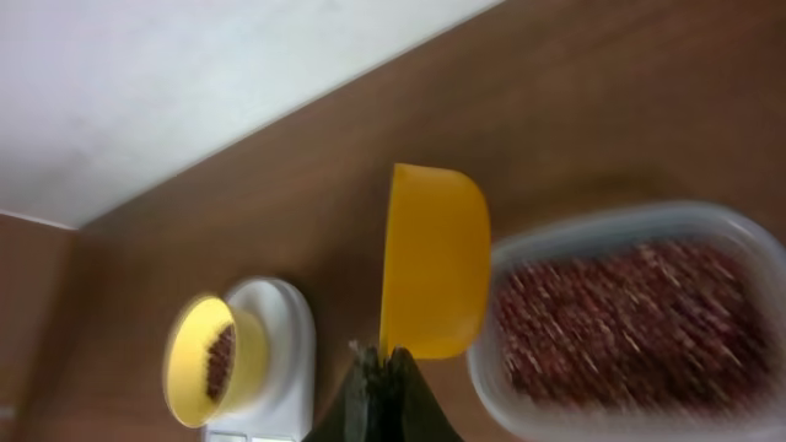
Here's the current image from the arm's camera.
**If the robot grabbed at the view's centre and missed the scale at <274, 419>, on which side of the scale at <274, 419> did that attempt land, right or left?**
right

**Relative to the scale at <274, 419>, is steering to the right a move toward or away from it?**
away from

